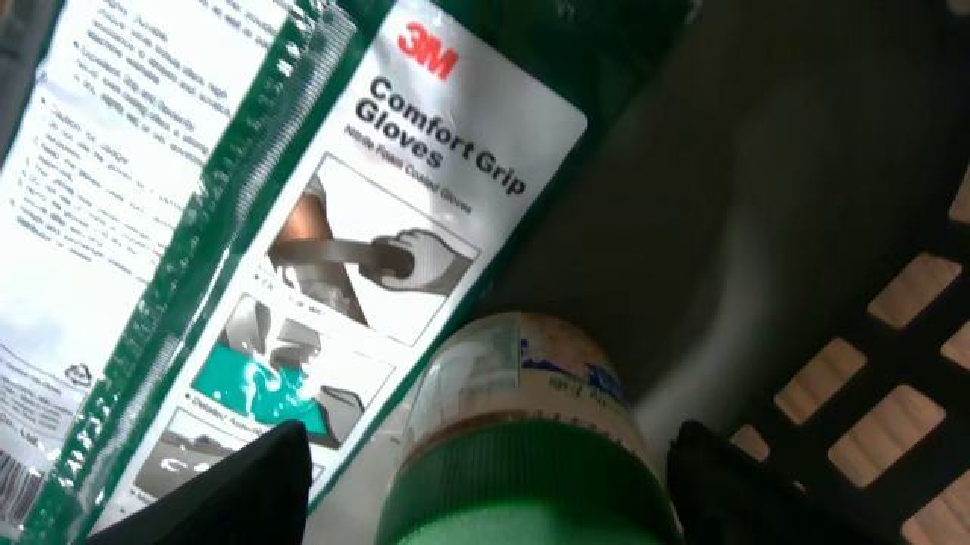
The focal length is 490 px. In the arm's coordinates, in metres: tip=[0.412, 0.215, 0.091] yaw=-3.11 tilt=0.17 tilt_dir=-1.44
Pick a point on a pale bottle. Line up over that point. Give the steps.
Pale bottle: at (523, 371)
Going straight down, the gripper lands at: (488, 334)
Offset right in the image ≈ 0.008 m
Offset up in the image ≈ 0.011 m, ignoring height (the point only appears below the landing spot because of the viewpoint)
Image right, in the arm's axes = (cos(yaw), sin(yaw)) = (cos(-3.11), sin(-3.11)) = (-1.000, -0.032)
Image up, in the arm's axes = (-sin(yaw), cos(yaw)) = (0.032, -1.000)
Move = offset right × image right + offset up × image up = 0.008 × (-1.000, -0.032) + 0.011 × (0.032, -1.000) = (-0.008, -0.011) m
Target = tip + move = (0.412, 0.215) + (-0.008, -0.011) = (0.404, 0.204) m
Length of the move = √((-0.008)² + (-0.011)²) = 0.014 m
Lined up already (within 0.02 m)? 0.014 < 0.02, so yes
